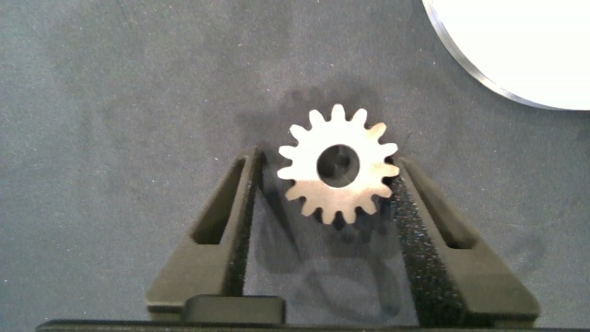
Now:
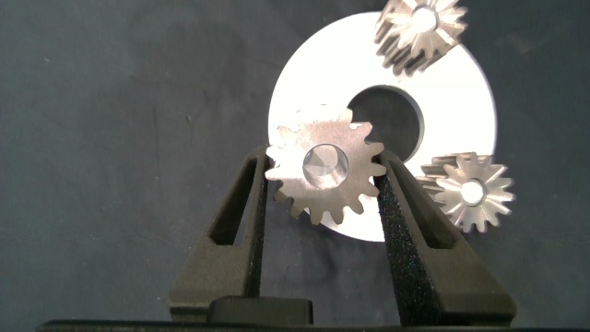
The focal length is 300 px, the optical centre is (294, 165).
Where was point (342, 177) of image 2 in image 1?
moved
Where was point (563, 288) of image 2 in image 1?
out of view
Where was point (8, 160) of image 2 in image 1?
out of view
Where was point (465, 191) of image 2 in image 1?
out of view
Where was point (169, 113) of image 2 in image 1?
out of view
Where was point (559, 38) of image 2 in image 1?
out of view
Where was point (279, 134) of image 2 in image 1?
moved
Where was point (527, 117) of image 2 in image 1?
out of view
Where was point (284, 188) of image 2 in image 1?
moved
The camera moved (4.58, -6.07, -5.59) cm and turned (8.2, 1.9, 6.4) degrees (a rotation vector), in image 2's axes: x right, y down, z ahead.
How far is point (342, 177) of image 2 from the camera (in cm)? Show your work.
Same point in image 1: it moved, so can't triangulate
Depth by eye ~ 10.5 cm
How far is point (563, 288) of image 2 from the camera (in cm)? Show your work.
Same point in image 1: out of view, so can't triangulate
Depth by eye ~ 19.7 cm
